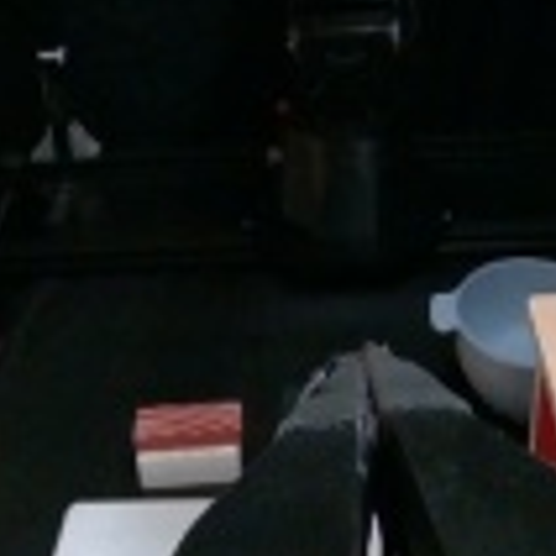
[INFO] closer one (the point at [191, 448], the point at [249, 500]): The point at [249, 500].
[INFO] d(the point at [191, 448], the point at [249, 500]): 482 mm.
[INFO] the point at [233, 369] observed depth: 680 mm.
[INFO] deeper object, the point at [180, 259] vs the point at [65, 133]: The point at [65, 133].
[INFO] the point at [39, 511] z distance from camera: 567 mm.
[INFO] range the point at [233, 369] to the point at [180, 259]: 153 mm.
